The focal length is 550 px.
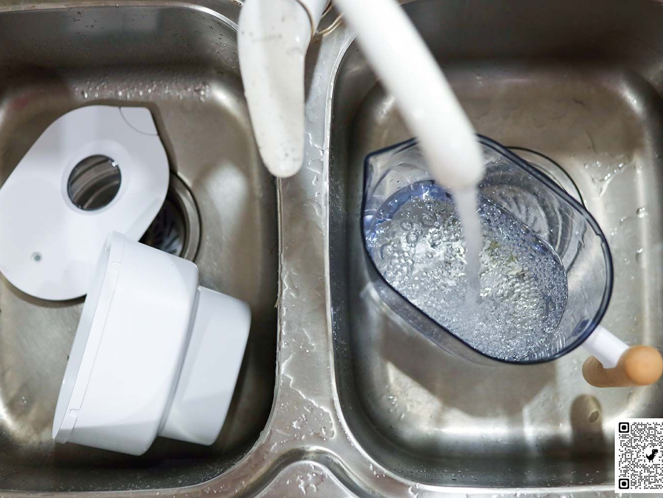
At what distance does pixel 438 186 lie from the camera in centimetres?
70

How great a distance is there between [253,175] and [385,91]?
0.76ft

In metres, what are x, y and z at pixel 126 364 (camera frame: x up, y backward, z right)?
(-0.12, -0.57, -0.21)

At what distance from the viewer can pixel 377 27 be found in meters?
0.41

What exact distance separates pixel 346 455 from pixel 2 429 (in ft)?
1.68

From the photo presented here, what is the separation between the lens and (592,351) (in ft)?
2.07

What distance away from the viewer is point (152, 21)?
2.40 feet

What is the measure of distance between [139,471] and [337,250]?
401mm

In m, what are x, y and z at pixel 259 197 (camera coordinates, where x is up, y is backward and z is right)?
(0.08, -0.81, -0.11)

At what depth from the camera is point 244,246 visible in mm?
806

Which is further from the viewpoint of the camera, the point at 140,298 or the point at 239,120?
the point at 239,120

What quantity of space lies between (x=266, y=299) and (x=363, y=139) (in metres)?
0.28

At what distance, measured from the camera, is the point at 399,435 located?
2.51 feet

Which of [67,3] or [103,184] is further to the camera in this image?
[103,184]

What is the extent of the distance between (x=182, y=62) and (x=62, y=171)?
0.24 meters

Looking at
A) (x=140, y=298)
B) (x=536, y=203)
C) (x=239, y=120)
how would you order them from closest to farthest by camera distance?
(x=140, y=298), (x=536, y=203), (x=239, y=120)

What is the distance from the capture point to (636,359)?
1.91ft

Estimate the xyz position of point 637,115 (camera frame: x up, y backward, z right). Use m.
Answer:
(0.19, -0.81, 0.45)

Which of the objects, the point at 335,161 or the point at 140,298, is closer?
the point at 140,298

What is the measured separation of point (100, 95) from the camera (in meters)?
0.84

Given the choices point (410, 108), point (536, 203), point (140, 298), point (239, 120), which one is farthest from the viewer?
point (239, 120)

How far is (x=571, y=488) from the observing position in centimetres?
62

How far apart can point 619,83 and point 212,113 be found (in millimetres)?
603
